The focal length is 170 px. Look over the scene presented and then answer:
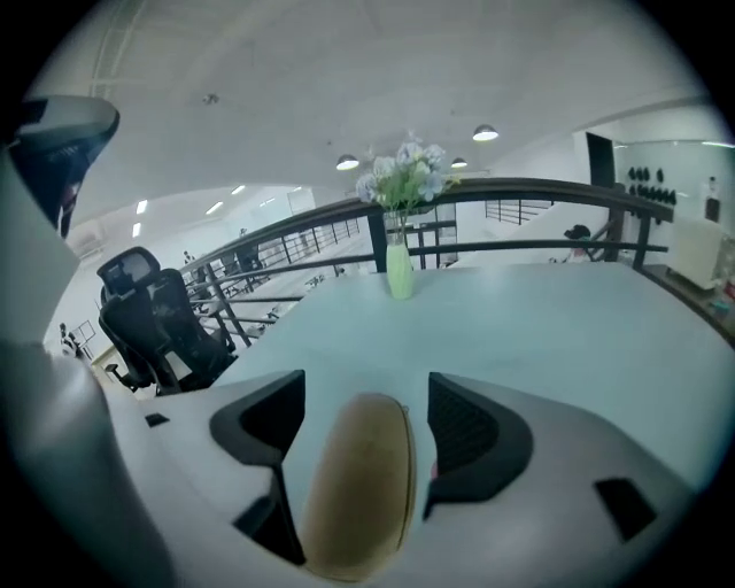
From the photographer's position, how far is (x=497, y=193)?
0.457 meters

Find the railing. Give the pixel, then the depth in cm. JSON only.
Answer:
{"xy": [518, 190], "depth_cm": 43.0}

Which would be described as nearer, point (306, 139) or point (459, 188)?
point (459, 188)

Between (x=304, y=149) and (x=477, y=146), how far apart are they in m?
4.786

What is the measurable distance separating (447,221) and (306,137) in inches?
223.39

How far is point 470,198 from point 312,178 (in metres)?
5.233

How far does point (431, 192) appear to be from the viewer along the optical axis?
0.875ft

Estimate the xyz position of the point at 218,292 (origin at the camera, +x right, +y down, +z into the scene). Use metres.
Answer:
(-1.210, 0.011, 1.147)

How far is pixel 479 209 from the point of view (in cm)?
572.6

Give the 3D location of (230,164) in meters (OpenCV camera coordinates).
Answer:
(-2.492, -2.279, 2.208)

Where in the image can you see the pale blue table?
(552, 334)

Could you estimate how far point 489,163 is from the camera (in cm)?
436.5

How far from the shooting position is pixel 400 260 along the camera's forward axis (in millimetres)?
395

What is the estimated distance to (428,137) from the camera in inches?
142.20

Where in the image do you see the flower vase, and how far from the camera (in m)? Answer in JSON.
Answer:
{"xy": [397, 270], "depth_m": 0.407}

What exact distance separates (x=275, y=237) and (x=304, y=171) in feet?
14.766

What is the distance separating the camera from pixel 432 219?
6669 mm

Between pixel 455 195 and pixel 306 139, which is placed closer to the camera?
pixel 455 195

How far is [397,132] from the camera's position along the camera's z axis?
3475 mm

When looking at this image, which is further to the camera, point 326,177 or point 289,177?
point 326,177
